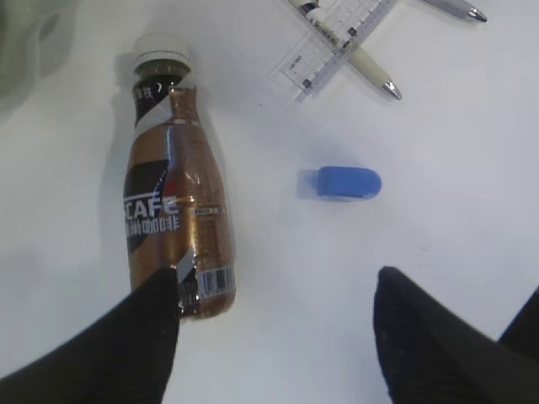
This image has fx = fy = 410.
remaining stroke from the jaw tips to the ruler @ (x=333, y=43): 209 mm
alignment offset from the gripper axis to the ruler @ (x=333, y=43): Right 41 mm, up 63 mm
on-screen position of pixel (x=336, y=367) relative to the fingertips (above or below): Below
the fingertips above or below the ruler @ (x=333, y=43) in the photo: Below
